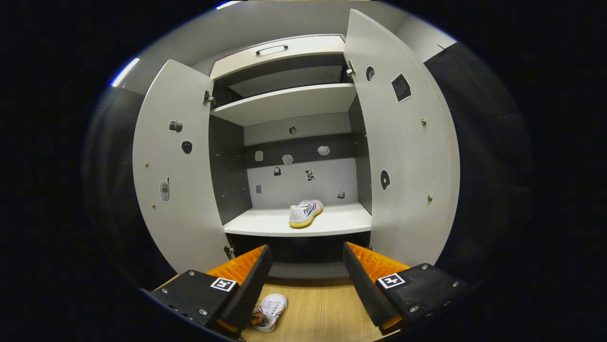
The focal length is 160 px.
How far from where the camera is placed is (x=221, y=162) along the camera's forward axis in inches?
20.51

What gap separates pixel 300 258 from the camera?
601mm

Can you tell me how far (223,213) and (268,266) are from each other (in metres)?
0.464

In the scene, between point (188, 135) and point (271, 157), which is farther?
point (271, 157)

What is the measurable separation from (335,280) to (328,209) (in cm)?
39.7

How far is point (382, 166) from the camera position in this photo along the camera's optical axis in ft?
0.941

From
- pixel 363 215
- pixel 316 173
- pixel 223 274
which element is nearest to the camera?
pixel 223 274

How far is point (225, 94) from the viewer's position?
0.510 meters

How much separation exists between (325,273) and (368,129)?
1.944 feet

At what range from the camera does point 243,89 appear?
0.573 meters

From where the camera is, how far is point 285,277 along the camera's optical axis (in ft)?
1.593

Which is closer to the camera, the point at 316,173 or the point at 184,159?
the point at 184,159

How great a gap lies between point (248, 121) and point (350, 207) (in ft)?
2.024

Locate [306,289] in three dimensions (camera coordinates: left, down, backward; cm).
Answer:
(-1.0, 57.1, -48.9)

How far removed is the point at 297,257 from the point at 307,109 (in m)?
0.741

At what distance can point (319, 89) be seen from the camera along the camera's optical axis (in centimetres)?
39.9

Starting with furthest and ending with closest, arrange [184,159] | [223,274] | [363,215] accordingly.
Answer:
[363,215] → [184,159] → [223,274]

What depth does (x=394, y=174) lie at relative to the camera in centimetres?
23.6

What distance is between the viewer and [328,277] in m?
0.462

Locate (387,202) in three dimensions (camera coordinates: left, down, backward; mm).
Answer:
(-169, 64, -271)

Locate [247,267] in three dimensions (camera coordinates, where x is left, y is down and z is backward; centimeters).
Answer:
(4.7, 8.6, -9.7)

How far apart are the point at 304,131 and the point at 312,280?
2.600 ft

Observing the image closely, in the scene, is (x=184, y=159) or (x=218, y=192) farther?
(x=218, y=192)
